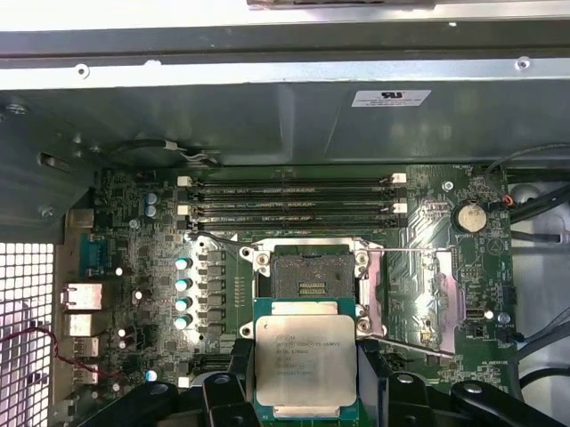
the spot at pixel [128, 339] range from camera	24.5 cm
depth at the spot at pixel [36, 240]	20.4 cm
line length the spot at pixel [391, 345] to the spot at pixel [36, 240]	23.5 cm
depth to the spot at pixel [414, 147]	22.1 cm
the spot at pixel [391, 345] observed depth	24.3 cm
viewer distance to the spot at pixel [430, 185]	25.5 cm
